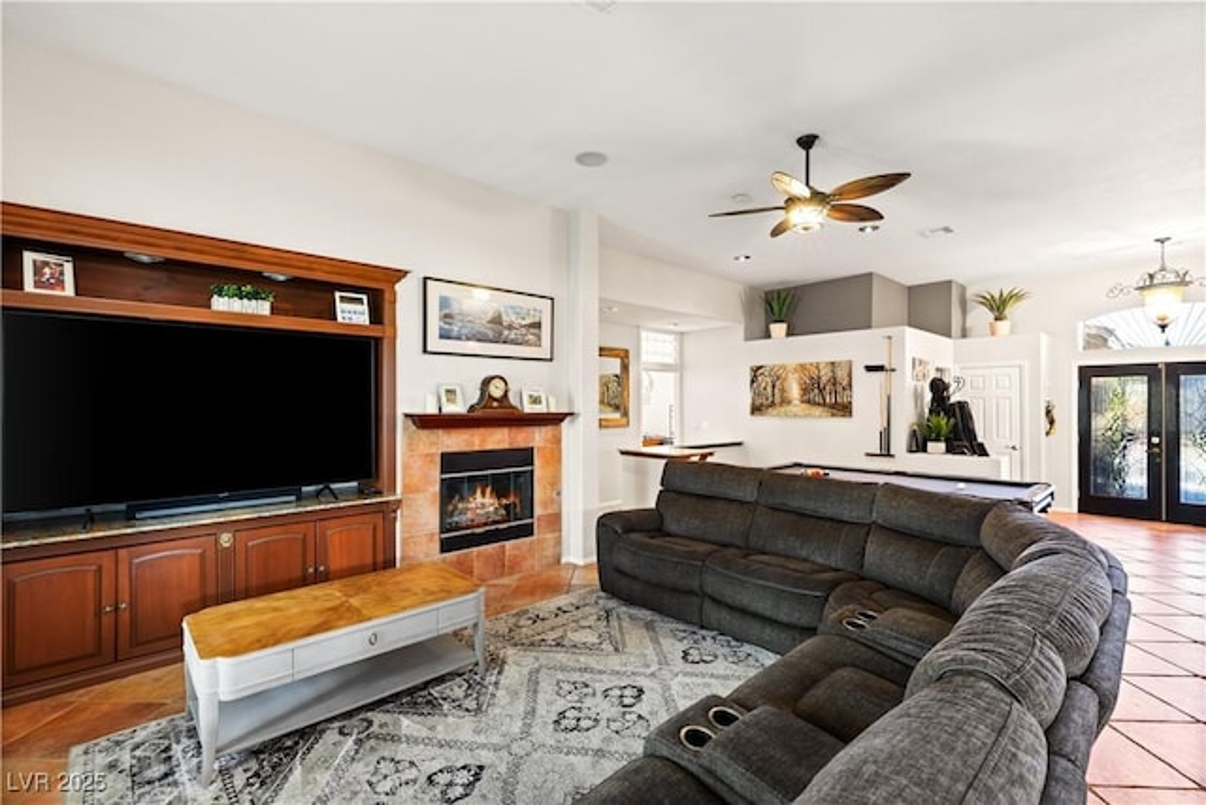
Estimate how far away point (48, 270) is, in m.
2.771
